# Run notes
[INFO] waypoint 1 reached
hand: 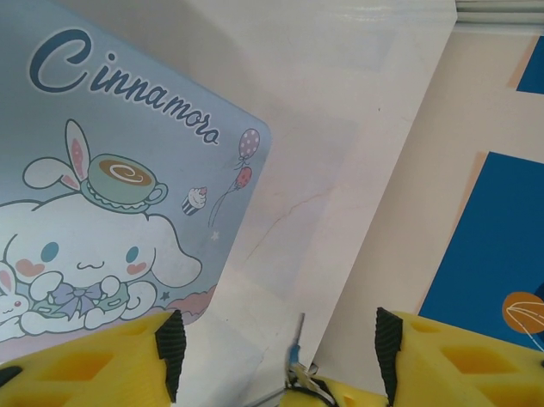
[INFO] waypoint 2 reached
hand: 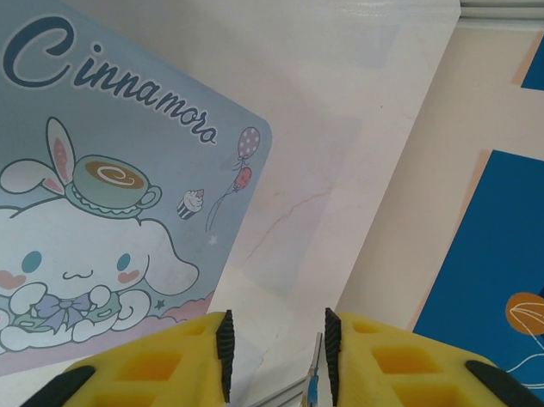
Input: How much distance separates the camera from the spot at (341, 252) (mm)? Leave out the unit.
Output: 543
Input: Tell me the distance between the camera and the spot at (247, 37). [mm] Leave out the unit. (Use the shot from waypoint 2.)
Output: 249
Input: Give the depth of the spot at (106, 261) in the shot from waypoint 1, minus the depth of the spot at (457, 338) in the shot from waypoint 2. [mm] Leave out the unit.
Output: -401
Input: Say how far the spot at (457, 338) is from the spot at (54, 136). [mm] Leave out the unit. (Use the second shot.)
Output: 627
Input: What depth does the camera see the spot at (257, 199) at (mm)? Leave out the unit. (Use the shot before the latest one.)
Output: 337
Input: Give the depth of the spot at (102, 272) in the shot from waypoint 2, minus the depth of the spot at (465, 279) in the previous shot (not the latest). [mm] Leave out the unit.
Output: -422
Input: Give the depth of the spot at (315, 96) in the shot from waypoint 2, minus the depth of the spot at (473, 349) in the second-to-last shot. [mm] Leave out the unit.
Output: 270
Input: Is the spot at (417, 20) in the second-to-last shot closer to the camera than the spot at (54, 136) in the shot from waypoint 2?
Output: no
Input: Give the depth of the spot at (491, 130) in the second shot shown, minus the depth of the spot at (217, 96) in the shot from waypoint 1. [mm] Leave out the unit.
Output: 409
